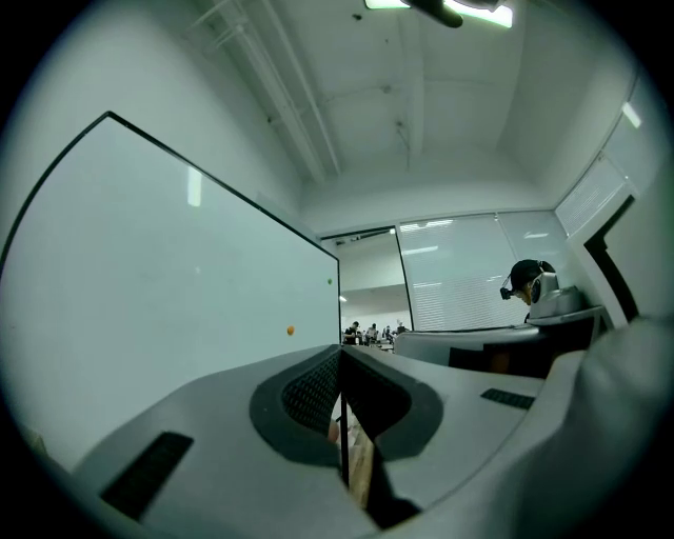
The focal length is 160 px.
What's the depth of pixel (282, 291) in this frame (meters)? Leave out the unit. 0.555
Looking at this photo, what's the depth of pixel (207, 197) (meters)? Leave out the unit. 0.364
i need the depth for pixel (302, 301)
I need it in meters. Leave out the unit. 0.635
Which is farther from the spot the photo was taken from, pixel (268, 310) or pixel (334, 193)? pixel (334, 193)
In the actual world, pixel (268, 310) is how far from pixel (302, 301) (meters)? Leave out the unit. 0.173
